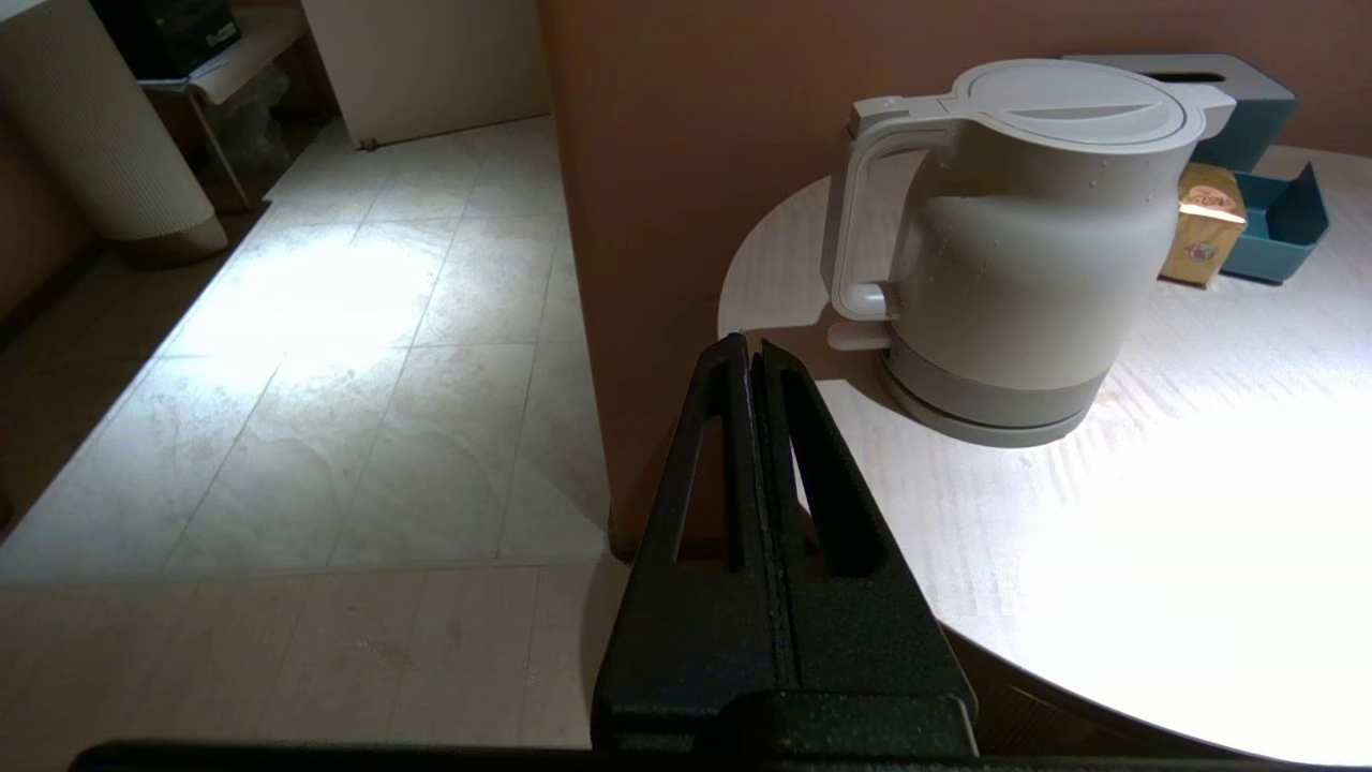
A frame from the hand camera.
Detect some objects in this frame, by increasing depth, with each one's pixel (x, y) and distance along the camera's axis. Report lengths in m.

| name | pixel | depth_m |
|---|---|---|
| white electric kettle | [1039, 221] | 0.333 |
| white side table | [1191, 559] | 0.365 |
| small wooden box | [1212, 217] | 0.502 |
| teal tissue box | [1287, 219] | 0.565 |
| teal tissue box | [1264, 105] | 0.578 |
| white cylinder | [64, 80] | 1.458 |
| white side table | [266, 33] | 2.037 |
| clear plastic bag | [249, 136] | 2.063 |
| white door | [398, 70] | 2.162 |

